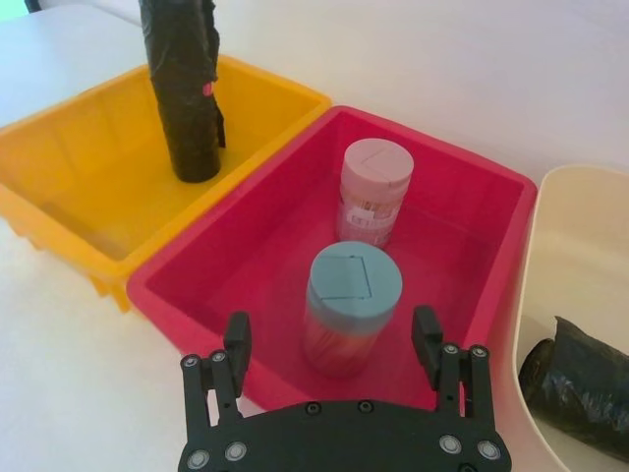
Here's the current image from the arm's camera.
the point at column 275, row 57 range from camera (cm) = 45
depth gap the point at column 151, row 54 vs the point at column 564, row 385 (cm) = 5
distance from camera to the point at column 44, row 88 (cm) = 44
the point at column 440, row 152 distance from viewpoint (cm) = 31
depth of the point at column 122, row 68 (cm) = 48
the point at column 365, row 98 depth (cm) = 42
